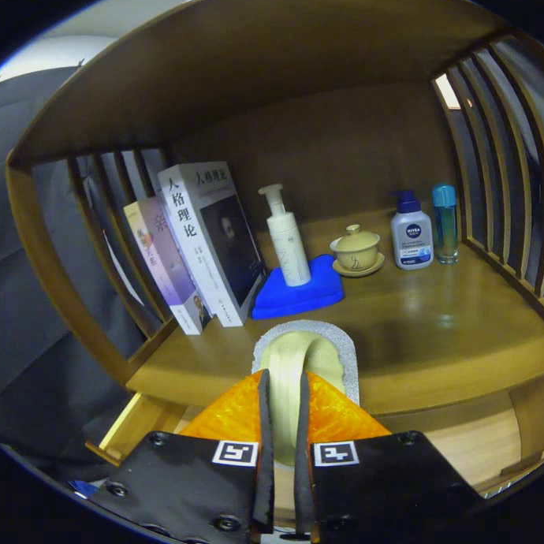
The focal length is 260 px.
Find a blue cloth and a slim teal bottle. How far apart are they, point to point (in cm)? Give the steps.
Blue cloth: pixel (281, 300), depth ≈ 36.4 cm
Slim teal bottle: pixel (445, 247), depth ≈ 36.0 cm
Gap in the image plane ≈ 27.8 cm
Depth gap = 36.4 − 36.0 = 0.4 cm
Distance = √(gap in the image plane² + depth gap²) = √(27.8² + 0.4²) = 27.8 cm
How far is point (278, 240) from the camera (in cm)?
38.2
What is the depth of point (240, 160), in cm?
42.8
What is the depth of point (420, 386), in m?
0.19
